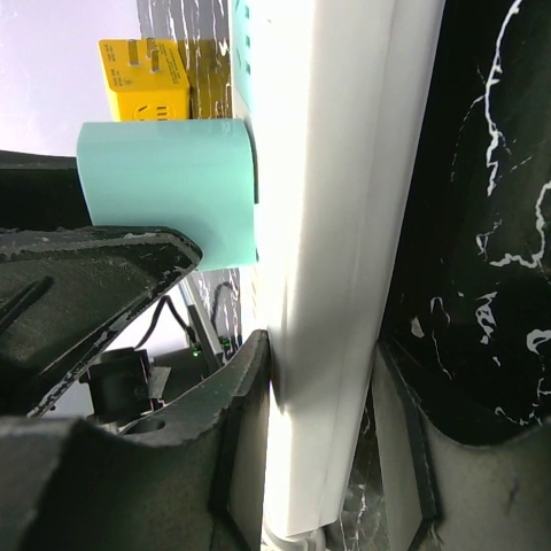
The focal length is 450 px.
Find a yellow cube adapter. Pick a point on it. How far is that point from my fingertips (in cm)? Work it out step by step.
Where the fingertips would meet: pixel (325, 339), depth ≈ 14.9 cm
Yellow cube adapter: pixel (148, 88), depth ≈ 33.9 cm
Forward = object depth - fingertip depth = 33.9 - 14.9 = 19.0 cm
Right of the fingertips ≈ -13.7 cm
Down from the fingertips ≈ -16.5 cm
Straight-line distance = √(forward² + right² + down²) = √(19.0² + (-13.7)² + (-16.5)²) = 28.7 cm
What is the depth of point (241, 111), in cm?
13.7
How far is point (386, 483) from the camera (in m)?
0.119
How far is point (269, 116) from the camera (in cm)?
10.6
